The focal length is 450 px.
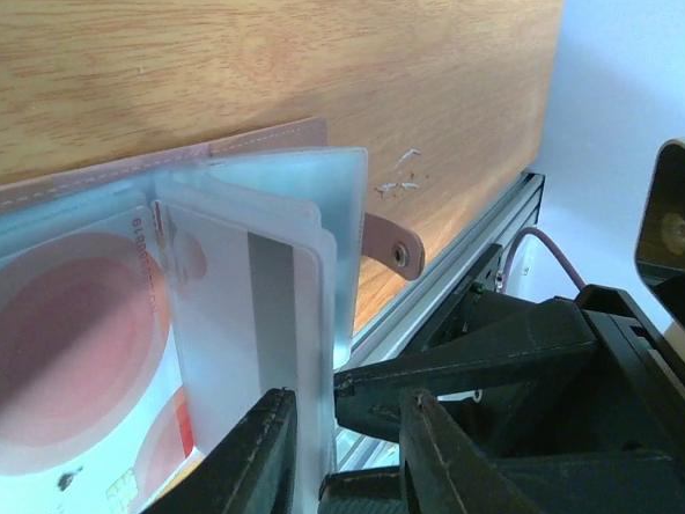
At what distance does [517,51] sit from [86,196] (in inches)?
14.59

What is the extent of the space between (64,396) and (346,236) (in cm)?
9.1

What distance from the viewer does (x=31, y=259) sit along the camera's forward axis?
0.322 ft

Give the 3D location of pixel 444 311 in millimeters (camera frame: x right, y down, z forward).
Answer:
(78, 42, 343)

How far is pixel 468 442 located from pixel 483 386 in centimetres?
6.7

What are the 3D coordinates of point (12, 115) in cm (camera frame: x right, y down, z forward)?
(-6.6, -2.8, 9.0)

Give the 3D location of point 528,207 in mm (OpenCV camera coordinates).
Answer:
(227, -60, 549)

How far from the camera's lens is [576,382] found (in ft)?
0.442

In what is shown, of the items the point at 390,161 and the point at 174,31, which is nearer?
the point at 174,31

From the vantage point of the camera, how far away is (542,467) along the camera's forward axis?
100 millimetres

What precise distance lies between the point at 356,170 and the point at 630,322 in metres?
0.097

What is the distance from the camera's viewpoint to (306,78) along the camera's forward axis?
0.526ft

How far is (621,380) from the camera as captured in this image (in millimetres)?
118

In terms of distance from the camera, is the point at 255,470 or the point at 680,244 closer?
the point at 255,470

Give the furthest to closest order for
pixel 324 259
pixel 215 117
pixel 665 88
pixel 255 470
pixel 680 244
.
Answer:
1. pixel 665 88
2. pixel 215 117
3. pixel 680 244
4. pixel 324 259
5. pixel 255 470

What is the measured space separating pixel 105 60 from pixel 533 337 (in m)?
0.131

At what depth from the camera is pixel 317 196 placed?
0.468 feet

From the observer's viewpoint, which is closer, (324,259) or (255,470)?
(255,470)

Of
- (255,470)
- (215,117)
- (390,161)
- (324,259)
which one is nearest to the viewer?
(255,470)

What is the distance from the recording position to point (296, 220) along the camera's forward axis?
0.090 metres

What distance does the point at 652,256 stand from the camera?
0.119 metres

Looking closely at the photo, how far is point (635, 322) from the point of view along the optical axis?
13.8 centimetres

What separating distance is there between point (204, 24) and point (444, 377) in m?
0.117
